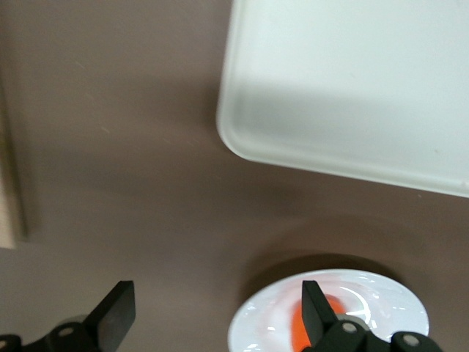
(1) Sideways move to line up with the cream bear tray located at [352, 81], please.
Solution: Right by 10.3 cm.
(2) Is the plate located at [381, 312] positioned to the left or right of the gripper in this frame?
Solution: Right.
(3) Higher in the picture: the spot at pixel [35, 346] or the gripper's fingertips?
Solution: The gripper's fingertips.
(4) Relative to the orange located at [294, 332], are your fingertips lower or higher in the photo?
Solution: Higher.
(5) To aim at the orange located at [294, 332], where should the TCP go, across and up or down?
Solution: Right by 7.8 cm, down by 13.0 cm.
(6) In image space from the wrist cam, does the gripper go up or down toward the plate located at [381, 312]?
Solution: Down.
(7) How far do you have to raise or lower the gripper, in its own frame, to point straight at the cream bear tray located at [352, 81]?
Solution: Up by 13.5 cm.
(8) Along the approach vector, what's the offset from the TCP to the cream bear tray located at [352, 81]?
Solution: 7.6 cm.
